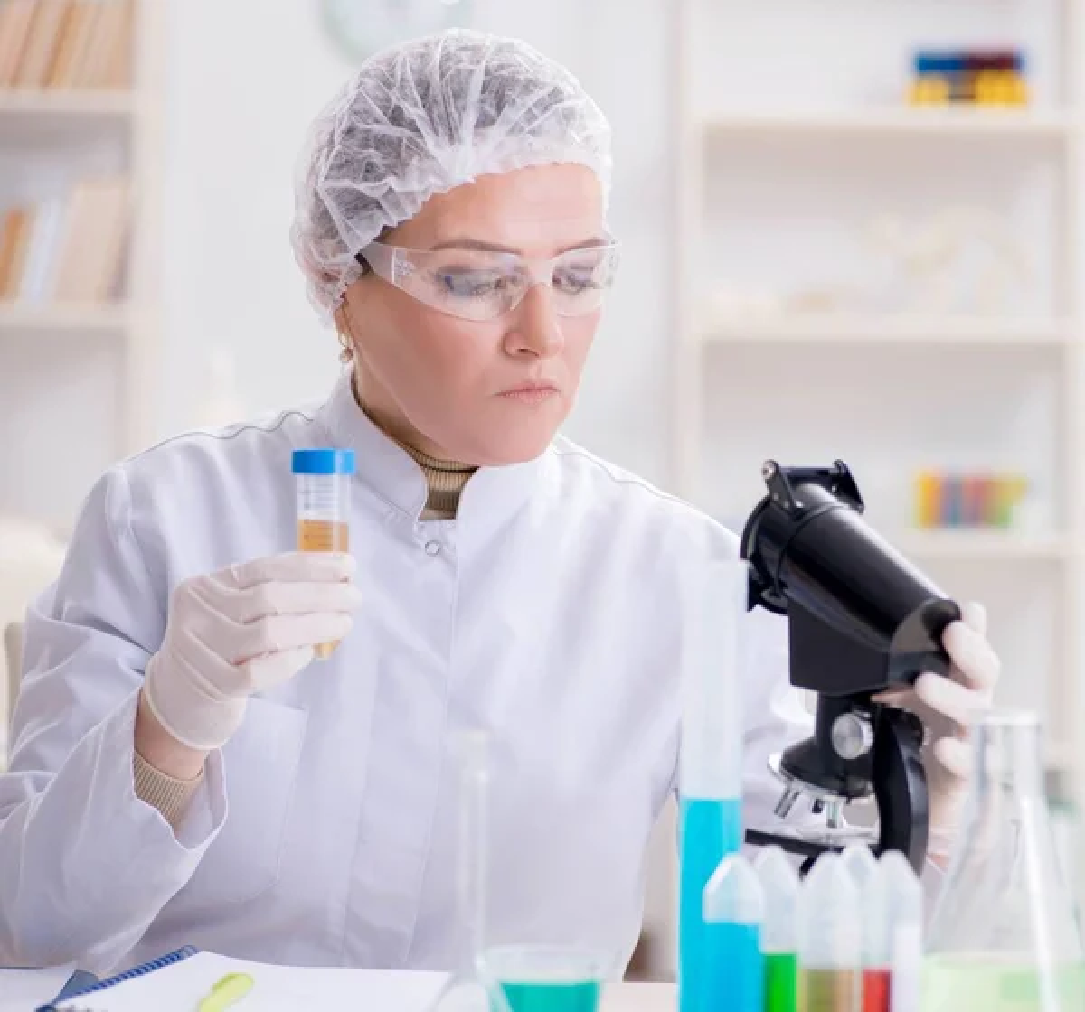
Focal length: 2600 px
From the viewpoint of this photo, the clear glass test tube near column 324, row 505 is 4 ft away.
Comparing the white latex glove near column 952, row 720 with the surface at column 360, row 770, the object at greater depth is the surface at column 360, row 770.
Of the pair the safety glasses and the black microscope, the one farther out is the safety glasses.
Of the yellow liquid sample and the white hair net cap, the lower depth value goes to the yellow liquid sample.
